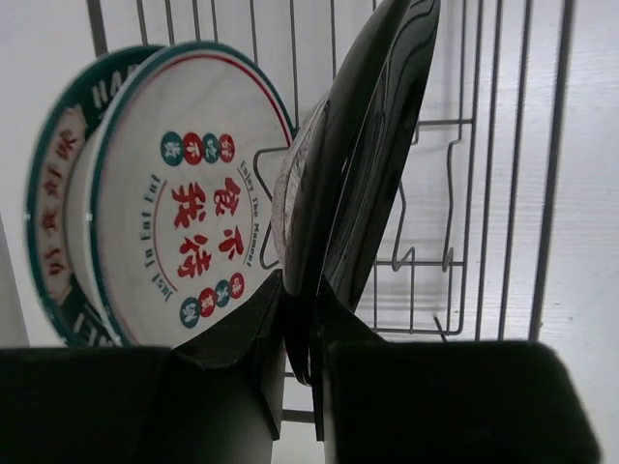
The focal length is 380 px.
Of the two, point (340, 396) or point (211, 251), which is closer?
point (340, 396)

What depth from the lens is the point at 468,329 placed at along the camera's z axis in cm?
33.4

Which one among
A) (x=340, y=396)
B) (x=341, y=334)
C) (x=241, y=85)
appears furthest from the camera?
(x=241, y=85)

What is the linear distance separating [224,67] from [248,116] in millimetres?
42

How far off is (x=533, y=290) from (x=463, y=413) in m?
0.337

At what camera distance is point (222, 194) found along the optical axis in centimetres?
24.7

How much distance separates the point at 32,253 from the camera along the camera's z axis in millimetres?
152

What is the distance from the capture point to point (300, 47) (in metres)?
0.298

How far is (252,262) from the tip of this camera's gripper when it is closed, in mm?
140

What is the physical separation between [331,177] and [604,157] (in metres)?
0.288

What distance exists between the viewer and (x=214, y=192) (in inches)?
9.37

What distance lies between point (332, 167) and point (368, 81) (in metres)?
0.026

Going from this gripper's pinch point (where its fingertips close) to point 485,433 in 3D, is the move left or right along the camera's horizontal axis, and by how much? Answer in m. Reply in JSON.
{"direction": "right", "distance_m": 0.019}

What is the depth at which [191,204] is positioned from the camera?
22.1cm

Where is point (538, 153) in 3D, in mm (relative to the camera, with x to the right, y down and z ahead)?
(175, -65, 290)

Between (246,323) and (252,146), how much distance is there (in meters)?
0.201

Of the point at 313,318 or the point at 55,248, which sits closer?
the point at 313,318

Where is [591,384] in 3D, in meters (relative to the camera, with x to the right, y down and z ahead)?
(0.245, 0.129, 0.329)

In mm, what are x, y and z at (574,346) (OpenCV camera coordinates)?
(226, 94, 323)

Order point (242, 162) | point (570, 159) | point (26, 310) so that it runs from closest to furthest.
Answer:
1. point (242, 162)
2. point (570, 159)
3. point (26, 310)

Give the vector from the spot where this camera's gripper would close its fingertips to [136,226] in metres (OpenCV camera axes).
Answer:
(-0.080, -0.021, 0.034)

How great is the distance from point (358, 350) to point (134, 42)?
14.62 inches

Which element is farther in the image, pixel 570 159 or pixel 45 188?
pixel 570 159

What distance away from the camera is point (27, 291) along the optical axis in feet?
1.341

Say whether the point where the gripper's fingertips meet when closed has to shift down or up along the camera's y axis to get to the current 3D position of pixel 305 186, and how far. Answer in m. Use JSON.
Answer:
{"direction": "up", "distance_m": 0.030}

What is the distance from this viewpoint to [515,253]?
312 mm

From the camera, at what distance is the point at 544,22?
10.56 inches
